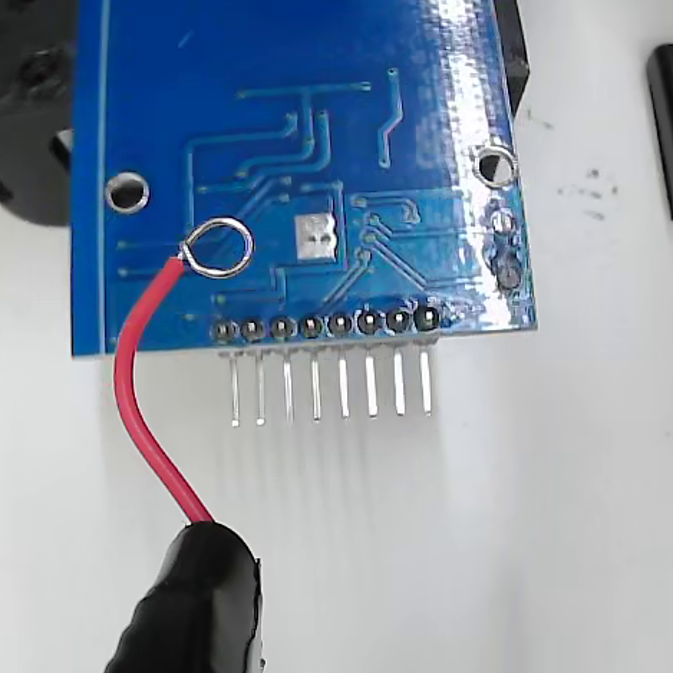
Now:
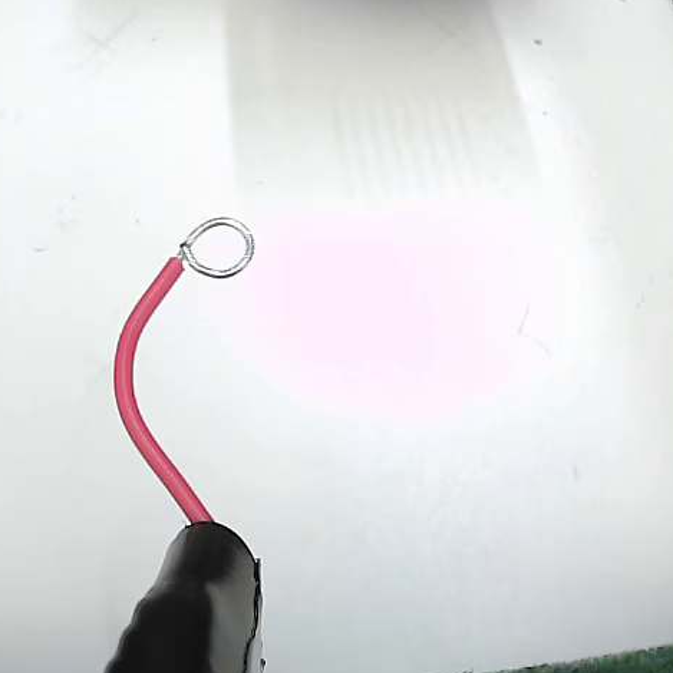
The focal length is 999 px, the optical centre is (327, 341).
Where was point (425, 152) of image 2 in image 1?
[317, 491]
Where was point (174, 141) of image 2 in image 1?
[43, 468]
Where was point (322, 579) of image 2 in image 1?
out of view
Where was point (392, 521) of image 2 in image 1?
out of view
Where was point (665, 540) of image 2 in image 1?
out of view
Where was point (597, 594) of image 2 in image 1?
out of view
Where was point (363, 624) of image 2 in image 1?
out of view
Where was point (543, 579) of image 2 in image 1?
out of view
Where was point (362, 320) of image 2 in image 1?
out of view
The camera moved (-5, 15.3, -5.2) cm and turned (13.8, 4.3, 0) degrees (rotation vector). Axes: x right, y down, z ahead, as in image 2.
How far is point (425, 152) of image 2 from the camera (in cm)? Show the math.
In image 1: (317, 491)
Lens distortion: small
Without the rotation = (317, 491) rotated by (-13.8, -4.3, 0) degrees = (238, 753)
Shift in y = 753 − 152 = 601 px
Pixels from centre = 753 − 341 = 412 px
Depth = (focal length × move down − pixels from centre × move ahead) ÷ shift = (999 × 15.3 − 412 × (-5.2)) ÷ 601 = (15284.7 − (-2142.4)) ÷ 601 = 17427.1 ÷ 601 = 29.0 cm
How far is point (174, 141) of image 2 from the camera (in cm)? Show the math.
In image 1: (43, 468)
Lens distortion: too large to triangulate
Depth ≈ 28.7 cm
